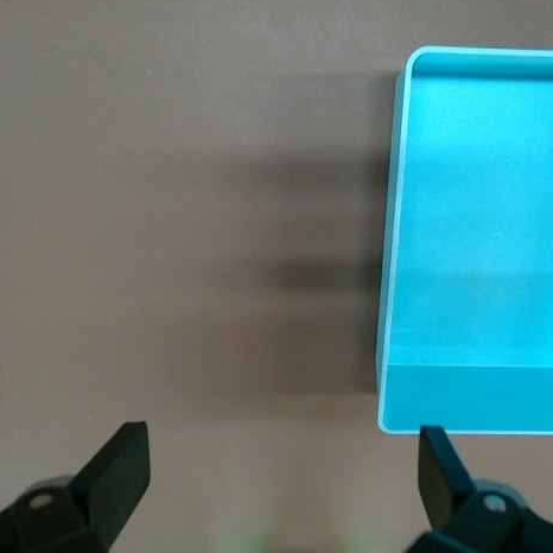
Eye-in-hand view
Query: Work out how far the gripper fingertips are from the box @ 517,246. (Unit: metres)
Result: Roughly 0.371 m
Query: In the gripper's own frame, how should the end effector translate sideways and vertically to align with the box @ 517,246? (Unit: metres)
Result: 0.213 m right; 0.049 m up
